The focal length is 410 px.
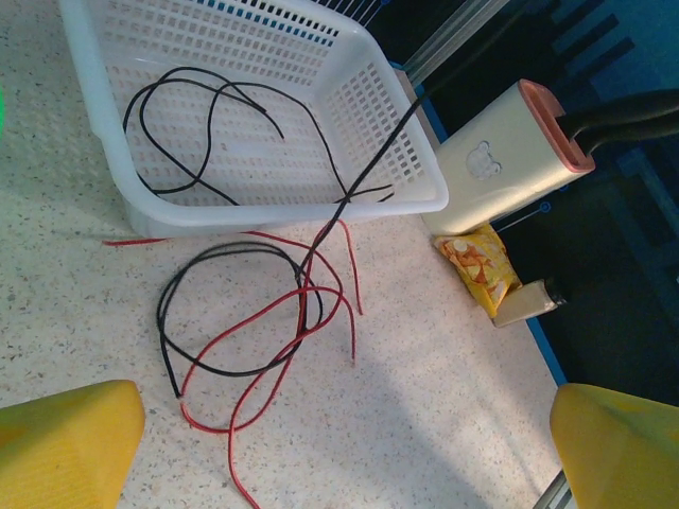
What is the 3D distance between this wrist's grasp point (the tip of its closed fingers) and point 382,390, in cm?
34.9

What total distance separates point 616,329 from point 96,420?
28.78 inches

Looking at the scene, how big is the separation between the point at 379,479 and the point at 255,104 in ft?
1.34

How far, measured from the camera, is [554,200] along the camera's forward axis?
676 mm

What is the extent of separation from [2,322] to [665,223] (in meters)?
0.75

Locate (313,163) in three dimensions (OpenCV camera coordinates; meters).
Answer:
(-0.031, -0.108, 0.495)

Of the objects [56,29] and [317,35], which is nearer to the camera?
[56,29]

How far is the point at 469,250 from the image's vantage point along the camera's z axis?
58.1cm

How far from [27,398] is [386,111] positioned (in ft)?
1.43

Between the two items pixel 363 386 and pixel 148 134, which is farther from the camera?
pixel 363 386

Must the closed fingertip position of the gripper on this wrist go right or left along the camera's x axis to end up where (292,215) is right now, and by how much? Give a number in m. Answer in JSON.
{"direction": "left", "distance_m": 0.036}

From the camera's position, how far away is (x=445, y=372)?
1.616 ft

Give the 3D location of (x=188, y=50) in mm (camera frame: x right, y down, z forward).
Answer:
(-155, -209, 421)

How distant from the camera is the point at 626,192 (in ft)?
1.98

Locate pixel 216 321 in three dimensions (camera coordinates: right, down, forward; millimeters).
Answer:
(-102, 57, 344)

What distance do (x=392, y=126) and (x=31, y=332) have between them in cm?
40.4

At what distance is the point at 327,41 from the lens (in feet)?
1.63

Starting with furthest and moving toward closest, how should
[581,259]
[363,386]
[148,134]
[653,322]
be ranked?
[581,259], [653,322], [363,386], [148,134]

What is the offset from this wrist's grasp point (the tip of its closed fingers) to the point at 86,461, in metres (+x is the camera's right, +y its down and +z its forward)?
(-0.048, 0.004, -0.017)

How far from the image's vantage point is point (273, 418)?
338 mm

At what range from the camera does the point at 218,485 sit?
0.958 ft

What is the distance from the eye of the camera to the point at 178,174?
374 mm

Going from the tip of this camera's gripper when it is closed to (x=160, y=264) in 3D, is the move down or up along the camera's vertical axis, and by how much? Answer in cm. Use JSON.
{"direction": "up", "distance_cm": 2.6}

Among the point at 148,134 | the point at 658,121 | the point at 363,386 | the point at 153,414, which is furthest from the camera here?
the point at 658,121

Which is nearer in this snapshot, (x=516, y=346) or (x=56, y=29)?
(x=56, y=29)

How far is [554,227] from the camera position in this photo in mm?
680

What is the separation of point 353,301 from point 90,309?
0.25 meters
